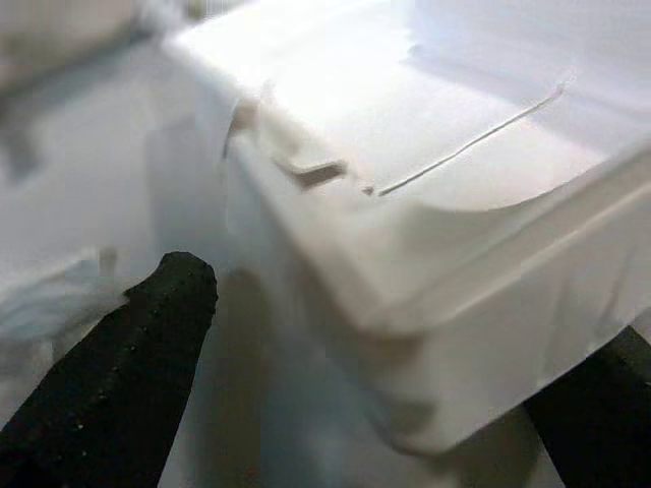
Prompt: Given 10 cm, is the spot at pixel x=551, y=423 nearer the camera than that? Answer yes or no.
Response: yes

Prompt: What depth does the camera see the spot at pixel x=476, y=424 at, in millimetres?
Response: 62 mm

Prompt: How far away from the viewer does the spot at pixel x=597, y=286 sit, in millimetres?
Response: 61 mm

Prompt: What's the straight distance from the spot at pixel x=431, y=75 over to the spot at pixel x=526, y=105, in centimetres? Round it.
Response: 4 cm

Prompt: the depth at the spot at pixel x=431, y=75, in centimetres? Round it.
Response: 16 cm

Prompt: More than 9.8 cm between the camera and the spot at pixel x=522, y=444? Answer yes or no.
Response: no

